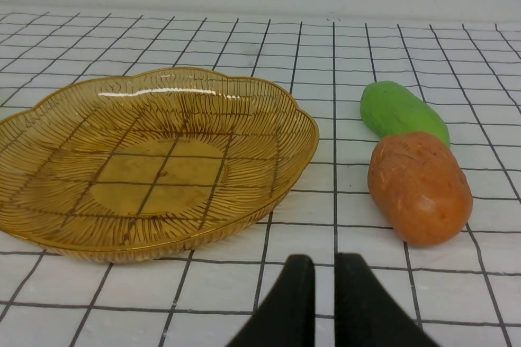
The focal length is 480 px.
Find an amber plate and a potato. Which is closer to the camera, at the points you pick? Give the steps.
Amber plate: at (153, 158), depth ≈ 41.3 cm
Potato: at (419, 189), depth ≈ 30.4 cm
Depths: 30.4 < 41.3
Closer: potato
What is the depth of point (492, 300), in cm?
29.6
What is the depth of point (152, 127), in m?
0.448
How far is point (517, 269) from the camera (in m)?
0.319
